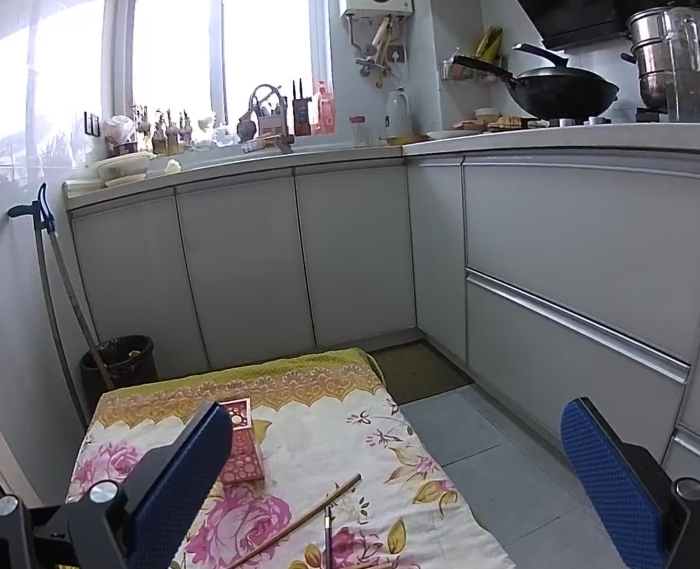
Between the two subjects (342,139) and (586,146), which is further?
(342,139)

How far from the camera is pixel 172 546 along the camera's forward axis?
7.3 cm

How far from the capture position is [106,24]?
1462mm

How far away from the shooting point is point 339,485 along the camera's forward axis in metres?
0.523

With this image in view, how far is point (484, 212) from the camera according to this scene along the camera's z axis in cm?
99.9

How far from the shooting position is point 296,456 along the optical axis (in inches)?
23.43

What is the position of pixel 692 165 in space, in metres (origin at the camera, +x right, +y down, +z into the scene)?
(0.483, -0.177, 0.413)

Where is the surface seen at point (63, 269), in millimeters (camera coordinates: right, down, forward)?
(-701, -38, 812)

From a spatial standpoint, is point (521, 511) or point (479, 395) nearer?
point (521, 511)

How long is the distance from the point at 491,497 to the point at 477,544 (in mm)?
493

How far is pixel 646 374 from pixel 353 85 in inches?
69.05

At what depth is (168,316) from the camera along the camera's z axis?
131.9 cm

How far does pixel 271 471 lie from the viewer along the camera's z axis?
0.565 meters

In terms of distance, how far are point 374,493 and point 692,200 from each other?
0.621 meters

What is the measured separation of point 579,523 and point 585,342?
40.2cm

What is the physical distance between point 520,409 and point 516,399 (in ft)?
0.104

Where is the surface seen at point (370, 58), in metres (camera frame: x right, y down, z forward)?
(0.074, -1.081, 1.742)

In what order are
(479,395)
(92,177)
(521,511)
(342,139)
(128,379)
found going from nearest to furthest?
1. (521,511)
2. (128,379)
3. (479,395)
4. (92,177)
5. (342,139)

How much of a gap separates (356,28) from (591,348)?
1762mm

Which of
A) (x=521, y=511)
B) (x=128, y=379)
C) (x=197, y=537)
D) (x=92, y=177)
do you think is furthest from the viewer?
(x=92, y=177)

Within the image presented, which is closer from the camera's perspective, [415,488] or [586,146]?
[415,488]

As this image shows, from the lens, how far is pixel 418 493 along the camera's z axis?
0.484 meters

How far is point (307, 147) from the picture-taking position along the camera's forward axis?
1.820 metres
